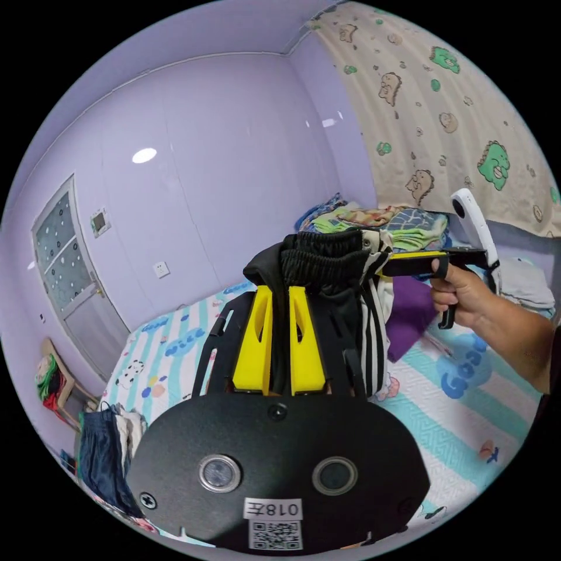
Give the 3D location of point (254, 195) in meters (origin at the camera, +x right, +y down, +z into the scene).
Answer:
(-0.226, -0.728, 1.217)

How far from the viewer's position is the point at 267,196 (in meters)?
1.259

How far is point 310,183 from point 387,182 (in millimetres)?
697

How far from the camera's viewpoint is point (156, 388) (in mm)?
516

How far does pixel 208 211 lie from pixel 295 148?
98.0 centimetres

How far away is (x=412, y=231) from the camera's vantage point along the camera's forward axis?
2.077 ft

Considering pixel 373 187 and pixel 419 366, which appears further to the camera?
pixel 373 187

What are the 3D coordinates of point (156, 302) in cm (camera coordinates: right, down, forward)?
(-104.8, 14.6, 113.5)

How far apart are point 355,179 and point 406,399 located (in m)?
1.641

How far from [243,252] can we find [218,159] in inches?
31.63

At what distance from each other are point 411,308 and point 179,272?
1.451 m

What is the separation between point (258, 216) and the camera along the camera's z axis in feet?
4.195

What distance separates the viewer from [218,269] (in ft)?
4.164

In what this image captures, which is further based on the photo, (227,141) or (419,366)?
(227,141)

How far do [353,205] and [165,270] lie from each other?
1.662m

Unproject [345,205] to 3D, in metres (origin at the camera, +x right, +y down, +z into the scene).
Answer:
(0.589, -0.737, 1.360)

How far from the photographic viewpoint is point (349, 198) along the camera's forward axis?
4.738ft

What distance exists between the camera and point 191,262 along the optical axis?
1.171 metres

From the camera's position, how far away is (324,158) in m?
1.329

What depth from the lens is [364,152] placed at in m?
1.000
